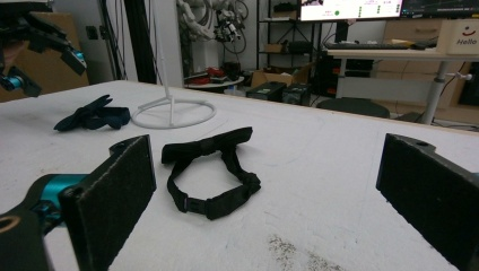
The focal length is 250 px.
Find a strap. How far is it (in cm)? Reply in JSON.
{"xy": [217, 207], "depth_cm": 18.4}
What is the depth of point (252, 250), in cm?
16.0
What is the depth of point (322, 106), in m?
1.133
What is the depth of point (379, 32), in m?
2.432
